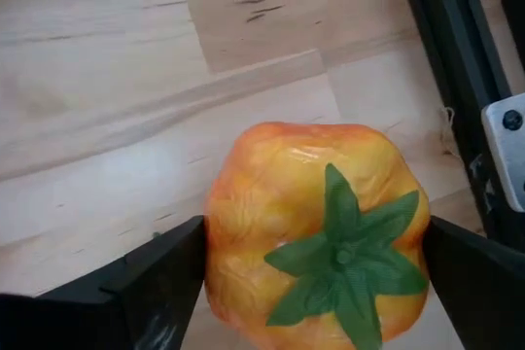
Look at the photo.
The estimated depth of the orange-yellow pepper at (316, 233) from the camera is 8.8 cm.
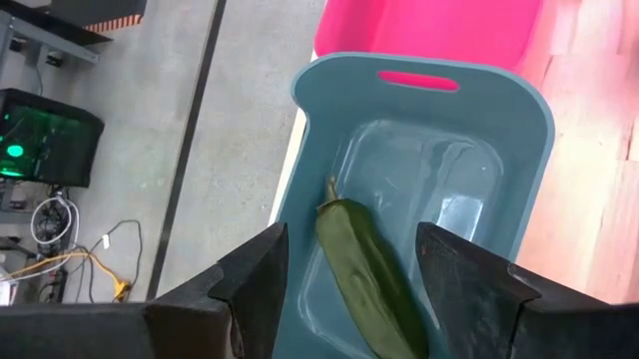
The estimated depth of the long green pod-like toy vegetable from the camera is 21.0 cm.
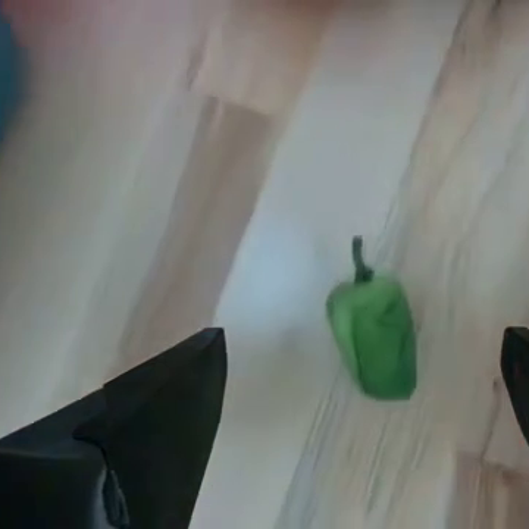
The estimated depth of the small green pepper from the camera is 13.8 cm.
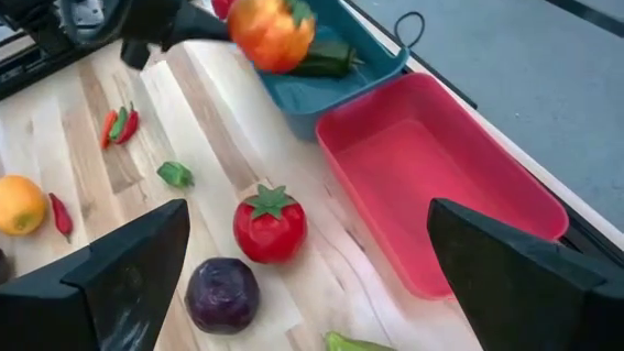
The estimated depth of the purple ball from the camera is 29.3 cm.
